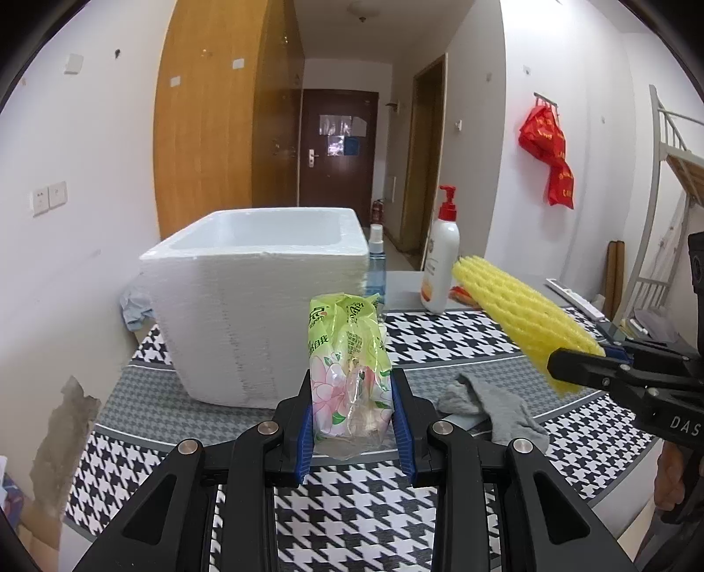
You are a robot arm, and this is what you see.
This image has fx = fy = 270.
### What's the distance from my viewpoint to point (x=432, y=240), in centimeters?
39.3 cm

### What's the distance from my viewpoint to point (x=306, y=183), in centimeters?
347.6 cm

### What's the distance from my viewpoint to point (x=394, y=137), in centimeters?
294.2 cm

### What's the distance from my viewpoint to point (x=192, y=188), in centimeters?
113.8 cm

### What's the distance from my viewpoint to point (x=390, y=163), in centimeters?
321.4 cm

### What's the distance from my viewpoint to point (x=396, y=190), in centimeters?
301.2 cm

